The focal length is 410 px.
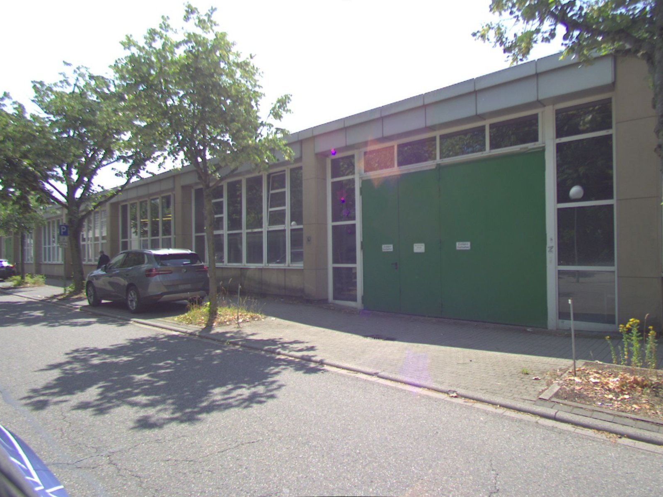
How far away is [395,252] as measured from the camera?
10229 mm

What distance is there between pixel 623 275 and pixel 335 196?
7.57 m

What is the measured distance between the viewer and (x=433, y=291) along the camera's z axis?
946cm

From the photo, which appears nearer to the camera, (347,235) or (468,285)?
(468,285)

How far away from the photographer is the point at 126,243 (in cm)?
2136

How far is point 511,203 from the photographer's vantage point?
27.1 ft

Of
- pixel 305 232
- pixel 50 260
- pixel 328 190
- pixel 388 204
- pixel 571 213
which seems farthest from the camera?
pixel 50 260

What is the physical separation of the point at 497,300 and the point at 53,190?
52.0ft

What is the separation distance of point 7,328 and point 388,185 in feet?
30.2

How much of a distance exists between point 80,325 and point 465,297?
871 centimetres

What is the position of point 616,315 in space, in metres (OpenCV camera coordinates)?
(4.99, 1.13, 7.02)

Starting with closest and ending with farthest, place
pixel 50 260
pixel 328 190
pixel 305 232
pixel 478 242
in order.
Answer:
pixel 478 242, pixel 328 190, pixel 305 232, pixel 50 260

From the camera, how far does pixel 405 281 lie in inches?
394

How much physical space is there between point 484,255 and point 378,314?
307 cm

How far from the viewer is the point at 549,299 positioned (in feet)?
25.2

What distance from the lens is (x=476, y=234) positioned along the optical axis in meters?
8.76

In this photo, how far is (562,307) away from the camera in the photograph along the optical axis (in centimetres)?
762

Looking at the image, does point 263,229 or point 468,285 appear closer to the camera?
point 468,285

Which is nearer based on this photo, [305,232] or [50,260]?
[305,232]

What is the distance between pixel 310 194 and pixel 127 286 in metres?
5.42

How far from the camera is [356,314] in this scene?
34.6 feet

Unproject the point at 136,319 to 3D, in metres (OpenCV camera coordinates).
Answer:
(-4.70, 1.65, 10.19)

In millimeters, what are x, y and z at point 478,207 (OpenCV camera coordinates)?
(3143, -844, 8691)
